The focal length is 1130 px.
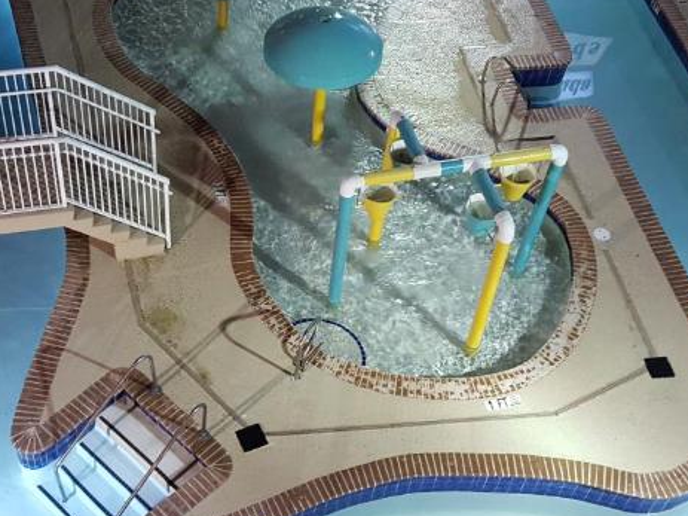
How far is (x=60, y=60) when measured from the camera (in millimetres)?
15601

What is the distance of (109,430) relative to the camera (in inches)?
471

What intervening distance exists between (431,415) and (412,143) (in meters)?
3.24

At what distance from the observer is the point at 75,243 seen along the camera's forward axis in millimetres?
13577

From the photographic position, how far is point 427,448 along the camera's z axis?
12.2 meters

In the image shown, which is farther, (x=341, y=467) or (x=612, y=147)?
(x=612, y=147)

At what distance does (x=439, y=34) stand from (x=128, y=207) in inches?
244

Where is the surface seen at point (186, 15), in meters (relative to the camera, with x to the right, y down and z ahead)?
(-2.39, -3.67, 16.97)

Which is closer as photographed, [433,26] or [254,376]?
[254,376]

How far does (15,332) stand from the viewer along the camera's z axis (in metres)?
13.0

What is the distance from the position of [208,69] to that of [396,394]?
6084mm

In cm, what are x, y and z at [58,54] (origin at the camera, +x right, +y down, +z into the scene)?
(-402, -287, 1570)

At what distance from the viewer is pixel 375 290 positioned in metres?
13.9

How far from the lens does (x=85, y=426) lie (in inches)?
473

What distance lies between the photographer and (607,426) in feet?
41.7

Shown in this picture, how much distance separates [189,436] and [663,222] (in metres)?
7.18

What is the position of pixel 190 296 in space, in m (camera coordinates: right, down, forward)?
(-1.80, 0.45, 13.24)

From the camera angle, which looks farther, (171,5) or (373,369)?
(171,5)

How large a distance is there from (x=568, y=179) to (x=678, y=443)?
161 inches

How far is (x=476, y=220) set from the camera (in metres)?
14.4

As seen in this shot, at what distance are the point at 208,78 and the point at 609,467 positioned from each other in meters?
7.76
